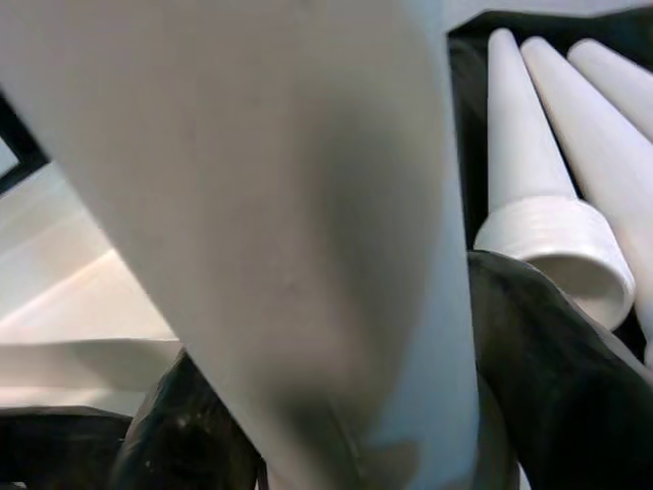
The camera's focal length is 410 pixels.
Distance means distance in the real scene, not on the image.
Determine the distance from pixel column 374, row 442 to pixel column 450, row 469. 0.014 meters.
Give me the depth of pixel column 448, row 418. 0.060 meters.
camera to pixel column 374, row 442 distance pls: 0.058 meters.
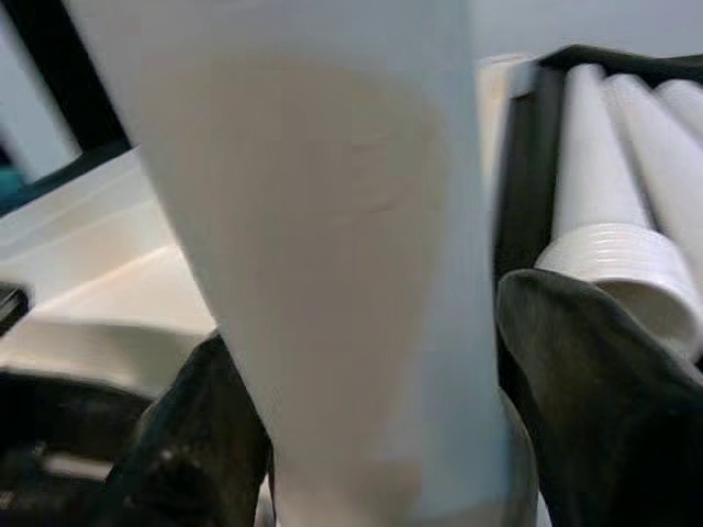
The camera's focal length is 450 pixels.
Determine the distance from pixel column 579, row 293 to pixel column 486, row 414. 0.027 meters.
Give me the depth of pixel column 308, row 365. 0.059 meters.
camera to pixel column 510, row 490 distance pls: 0.073 meters.
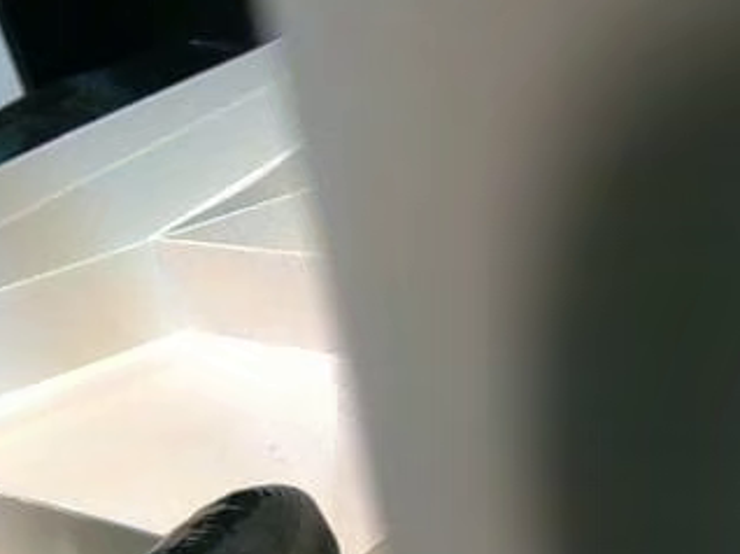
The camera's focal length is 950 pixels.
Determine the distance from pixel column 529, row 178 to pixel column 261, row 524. 0.042 meters.
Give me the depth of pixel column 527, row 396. 0.077 meters.
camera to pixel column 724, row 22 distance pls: 0.066 meters.
